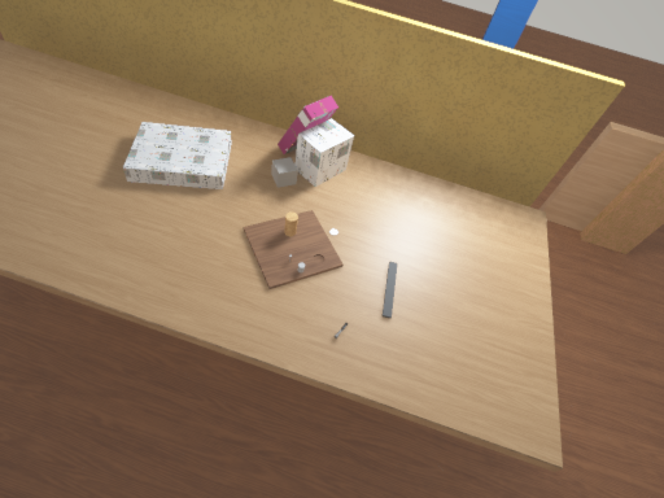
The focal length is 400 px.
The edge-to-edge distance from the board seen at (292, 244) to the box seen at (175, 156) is 0.131 meters.
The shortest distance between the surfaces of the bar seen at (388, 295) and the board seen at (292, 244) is 0.099 meters.
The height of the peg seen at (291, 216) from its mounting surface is 0.052 meters.
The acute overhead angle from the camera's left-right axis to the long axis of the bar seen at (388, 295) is 79°.
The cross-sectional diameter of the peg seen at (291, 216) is 0.026 meters.
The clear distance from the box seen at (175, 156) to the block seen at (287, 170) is 0.111 meters.
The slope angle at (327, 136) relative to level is 0°.
